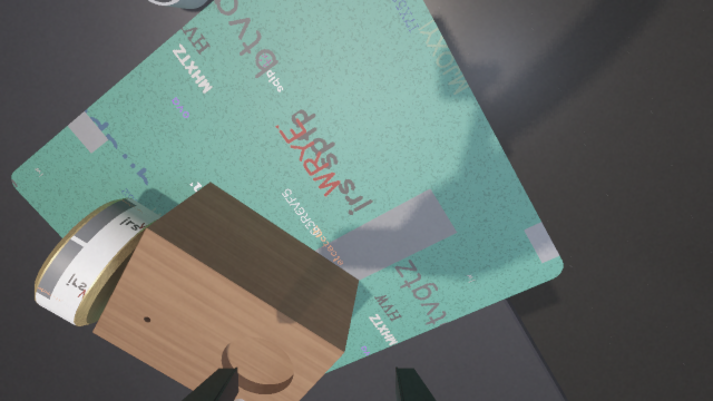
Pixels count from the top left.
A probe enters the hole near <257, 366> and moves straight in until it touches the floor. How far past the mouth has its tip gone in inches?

0.3 inches

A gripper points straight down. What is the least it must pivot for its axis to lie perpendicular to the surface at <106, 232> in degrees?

64°

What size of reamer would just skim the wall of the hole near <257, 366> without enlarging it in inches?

1.8 inches

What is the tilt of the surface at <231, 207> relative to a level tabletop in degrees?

90°

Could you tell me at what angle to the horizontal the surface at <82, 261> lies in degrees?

37°

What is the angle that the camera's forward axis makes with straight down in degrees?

23°

